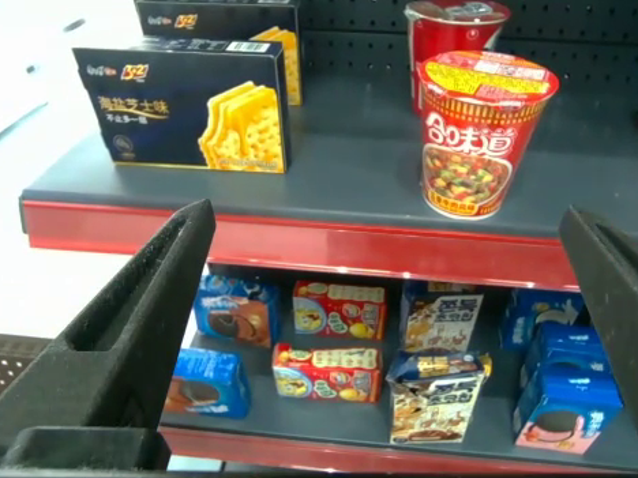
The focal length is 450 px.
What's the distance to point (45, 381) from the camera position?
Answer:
7.7 centimeters
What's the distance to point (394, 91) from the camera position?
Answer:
51.5 centimeters
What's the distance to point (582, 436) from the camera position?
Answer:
53.8 centimeters
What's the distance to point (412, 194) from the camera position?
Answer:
35.6 centimeters
